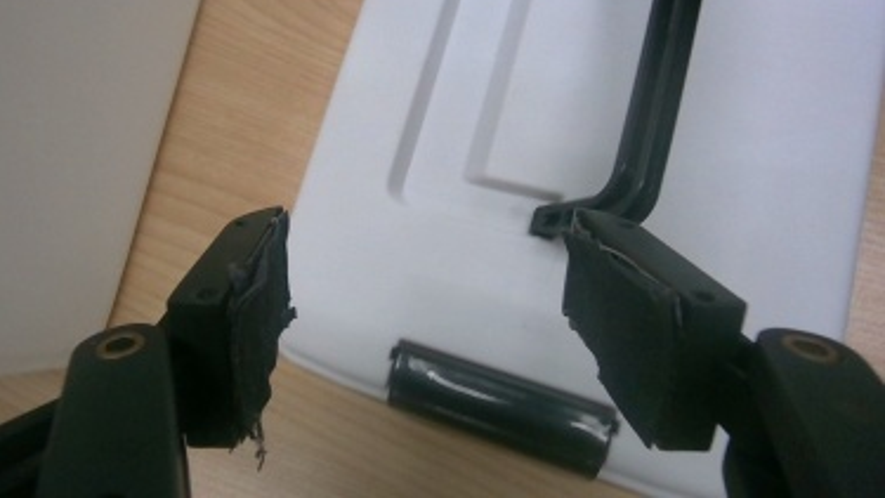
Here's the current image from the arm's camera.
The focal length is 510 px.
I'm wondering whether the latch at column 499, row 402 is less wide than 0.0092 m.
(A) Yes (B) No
(B) No
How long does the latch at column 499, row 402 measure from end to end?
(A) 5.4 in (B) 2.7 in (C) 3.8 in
(B) 2.7 in
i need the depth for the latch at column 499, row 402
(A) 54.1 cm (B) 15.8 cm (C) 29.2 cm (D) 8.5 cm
(B) 15.8 cm
